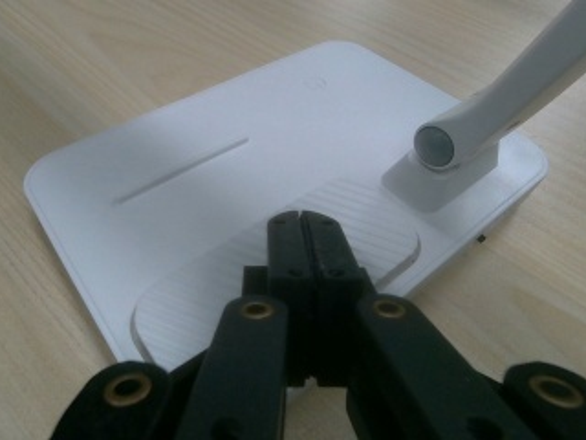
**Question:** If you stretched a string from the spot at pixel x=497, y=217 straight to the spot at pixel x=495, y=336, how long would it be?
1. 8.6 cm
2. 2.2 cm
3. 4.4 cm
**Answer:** 3. 4.4 cm

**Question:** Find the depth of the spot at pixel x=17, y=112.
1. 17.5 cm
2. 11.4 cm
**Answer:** 1. 17.5 cm

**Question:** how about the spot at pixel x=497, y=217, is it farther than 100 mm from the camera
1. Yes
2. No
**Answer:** 1. Yes

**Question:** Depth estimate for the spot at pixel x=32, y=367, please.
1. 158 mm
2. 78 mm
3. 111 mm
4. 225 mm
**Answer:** 3. 111 mm

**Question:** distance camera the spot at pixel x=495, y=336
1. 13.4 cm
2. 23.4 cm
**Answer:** 1. 13.4 cm

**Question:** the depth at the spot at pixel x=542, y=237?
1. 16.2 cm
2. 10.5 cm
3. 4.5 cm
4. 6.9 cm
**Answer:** 1. 16.2 cm

